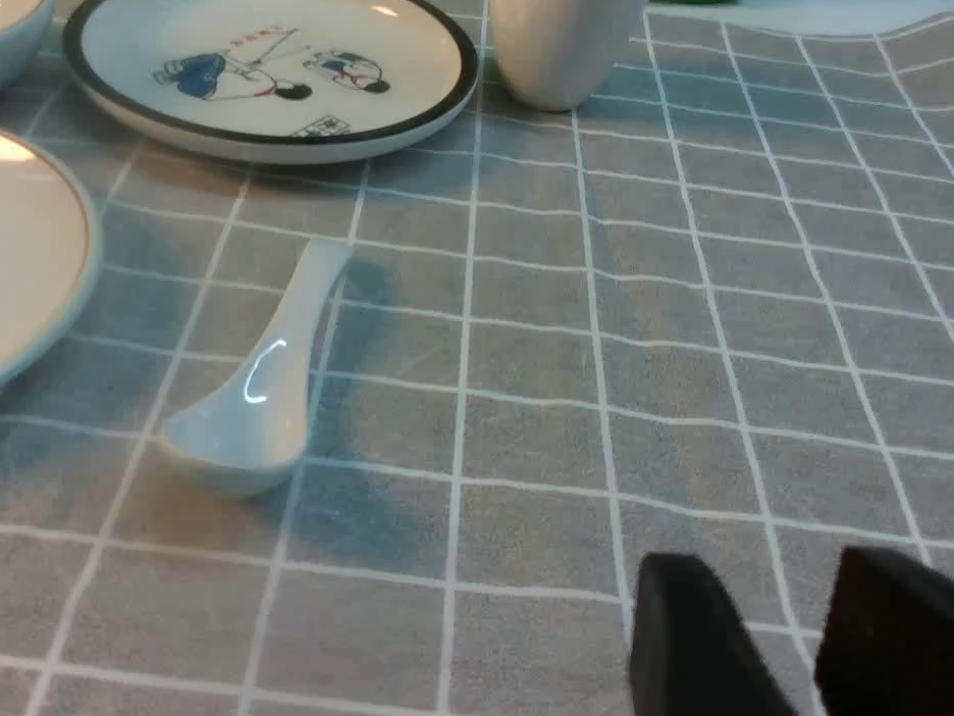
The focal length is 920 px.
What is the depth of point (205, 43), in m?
0.447
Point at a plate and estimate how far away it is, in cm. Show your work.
Position in the image: (256, 78)
Edge pixels: (76, 79), (475, 79)
Span in the image = 475 − 76 = 399 px
Actual span ≈ 17.0 cm
Distance = focal length × actual span / span in the image = 920 × 17.0 / 399 = 39.2 cm
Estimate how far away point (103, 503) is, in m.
0.260
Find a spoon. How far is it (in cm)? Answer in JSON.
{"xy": [237, 437], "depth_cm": 25.8}
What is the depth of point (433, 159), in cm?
41.0
